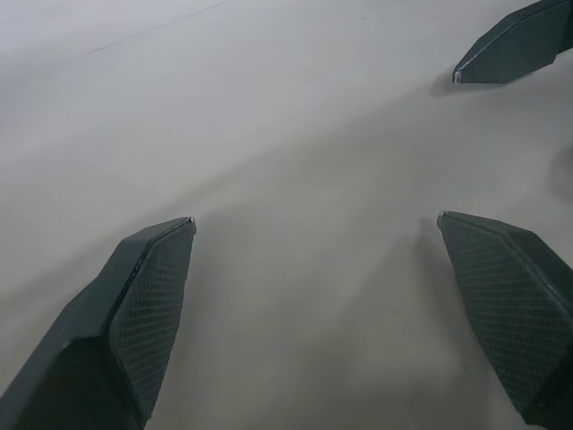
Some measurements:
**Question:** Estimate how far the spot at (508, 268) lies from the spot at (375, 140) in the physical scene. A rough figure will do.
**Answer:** Around 8 centimeters.

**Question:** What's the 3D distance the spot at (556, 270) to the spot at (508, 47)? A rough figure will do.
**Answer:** Around 13 centimeters.

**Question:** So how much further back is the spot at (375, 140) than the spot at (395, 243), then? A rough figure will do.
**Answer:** Around 3 centimeters.

